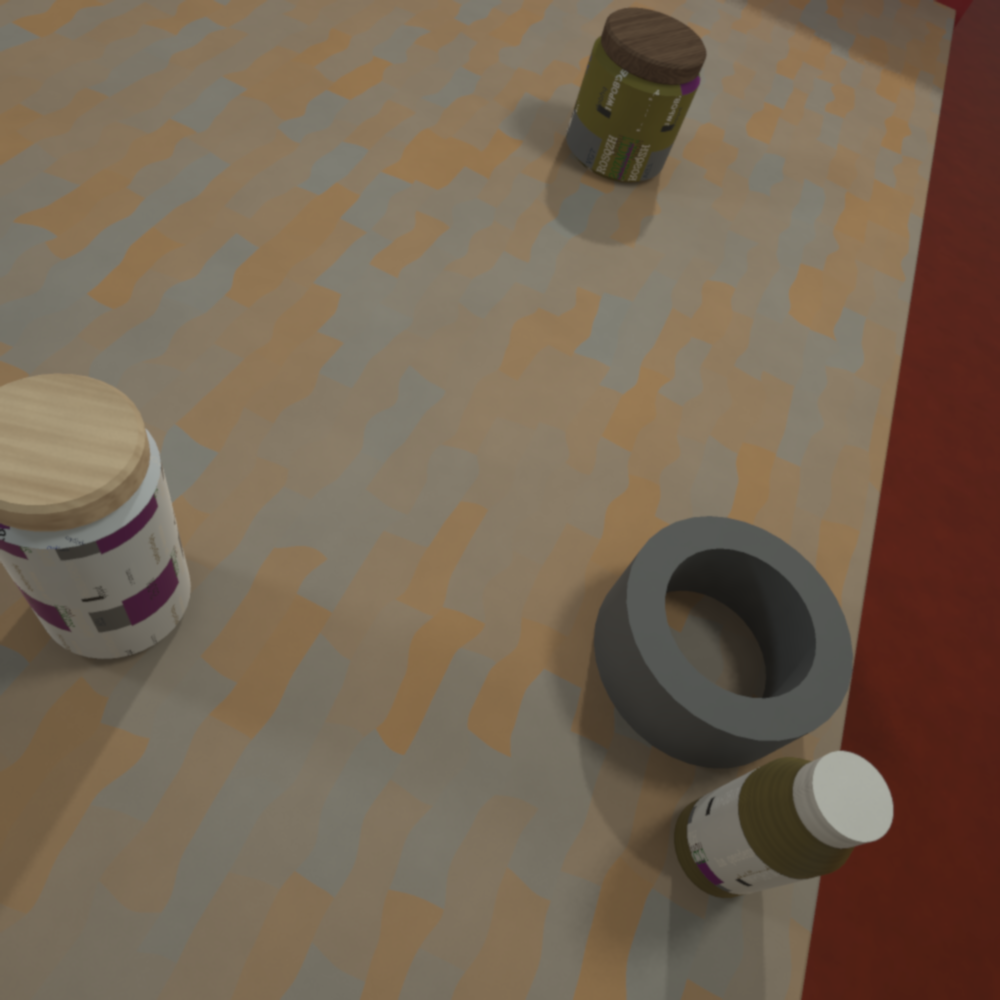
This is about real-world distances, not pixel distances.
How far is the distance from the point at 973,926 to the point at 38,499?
1291 millimetres

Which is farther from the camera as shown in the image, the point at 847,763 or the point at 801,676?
the point at 801,676

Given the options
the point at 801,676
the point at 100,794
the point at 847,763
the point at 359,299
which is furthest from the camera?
the point at 359,299

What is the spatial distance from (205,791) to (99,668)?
0.238 ft

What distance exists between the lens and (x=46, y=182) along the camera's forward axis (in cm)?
48.6

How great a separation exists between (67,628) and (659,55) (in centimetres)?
51.8

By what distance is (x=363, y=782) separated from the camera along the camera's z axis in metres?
0.34

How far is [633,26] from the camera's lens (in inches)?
22.10

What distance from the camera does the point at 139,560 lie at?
28.7 cm

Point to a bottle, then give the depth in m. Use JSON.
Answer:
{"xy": [782, 824], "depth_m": 0.280}

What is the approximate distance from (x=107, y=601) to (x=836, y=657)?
31.7cm

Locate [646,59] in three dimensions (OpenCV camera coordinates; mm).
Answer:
(102, -307, 541)

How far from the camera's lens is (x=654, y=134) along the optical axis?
584mm

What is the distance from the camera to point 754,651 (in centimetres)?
41.5

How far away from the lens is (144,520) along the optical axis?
0.28 meters

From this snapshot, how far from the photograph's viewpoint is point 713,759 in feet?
1.19

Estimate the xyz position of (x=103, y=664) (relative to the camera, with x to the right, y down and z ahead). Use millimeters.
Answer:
(-173, 72, 339)
